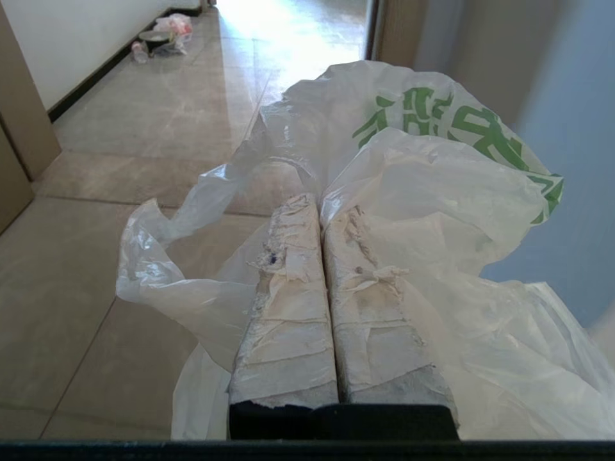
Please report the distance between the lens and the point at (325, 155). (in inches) About 8 in
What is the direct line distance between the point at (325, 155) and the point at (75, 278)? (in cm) About 98 cm
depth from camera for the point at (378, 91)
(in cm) About 20 cm
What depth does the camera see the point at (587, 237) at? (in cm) About 38 cm
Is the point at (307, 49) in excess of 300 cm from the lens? No
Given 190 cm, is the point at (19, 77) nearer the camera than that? Yes
